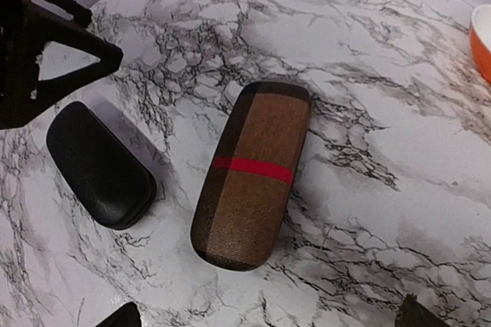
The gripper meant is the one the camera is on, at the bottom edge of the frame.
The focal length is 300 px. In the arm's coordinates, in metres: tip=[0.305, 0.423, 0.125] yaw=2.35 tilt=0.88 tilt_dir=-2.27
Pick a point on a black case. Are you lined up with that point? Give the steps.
Black case: pixel (114, 187)
Where the gripper would land, going straight down: (286, 310)
Gap right in the picture ≈ -0.132 m
Gap up in the picture ≈ 0.088 m
Picture right, in the arm's axes = (cos(yaw), sin(yaw)) = (cos(2.35), sin(2.35)) = (-0.703, 0.711)
Picture up, in the arm's axes = (-sin(yaw), cos(yaw)) = (-0.711, -0.703)
Move = gap right × picture right + gap up × picture up = -0.132 × (-0.703, 0.711) + 0.088 × (-0.711, -0.703) = (0.030, -0.156) m
New position = tip + move = (0.305, 0.423) + (0.030, -0.156) = (0.335, 0.267) m
Distance to move = √(0.030² + (-0.156)²) = 0.159 m
Lined up (within 0.02 m)? 0.159 ≥ 0.02, so no
